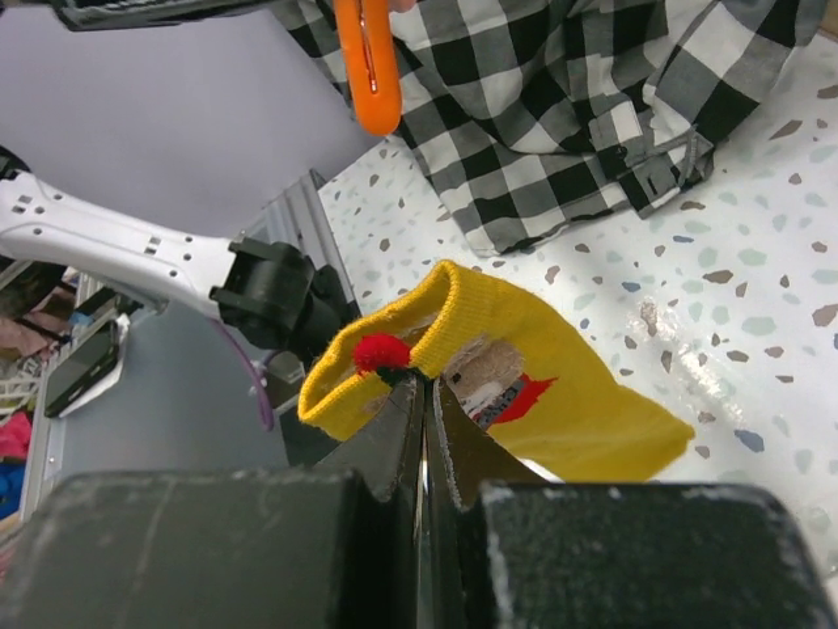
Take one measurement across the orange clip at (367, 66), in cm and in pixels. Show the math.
Real size: about 1.5 cm
Opposite edges: (347, 69), (395, 62)
Apparent size = sqrt((395 - 347)^2 + (69 - 62)^2) = 49 px
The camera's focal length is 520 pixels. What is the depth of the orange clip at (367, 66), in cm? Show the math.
Depth = focal length * real size / apparent size = 520 * 1.5 / 49 = 15.9 cm
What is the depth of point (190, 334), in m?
0.699
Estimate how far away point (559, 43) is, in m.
0.493
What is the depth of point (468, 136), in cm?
58.2
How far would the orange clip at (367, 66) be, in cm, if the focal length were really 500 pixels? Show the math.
Depth = focal length * real size / apparent size = 500 * 1.5 / 49 = 15.3 cm
